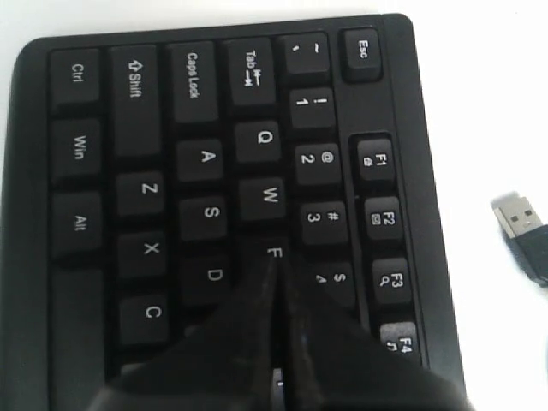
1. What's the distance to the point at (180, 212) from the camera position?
13 cm
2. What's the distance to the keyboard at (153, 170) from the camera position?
14 cm
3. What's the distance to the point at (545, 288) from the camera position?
16 cm
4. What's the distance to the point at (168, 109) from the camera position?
14 cm
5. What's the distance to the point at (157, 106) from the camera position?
14 cm
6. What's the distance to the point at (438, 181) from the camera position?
16 cm
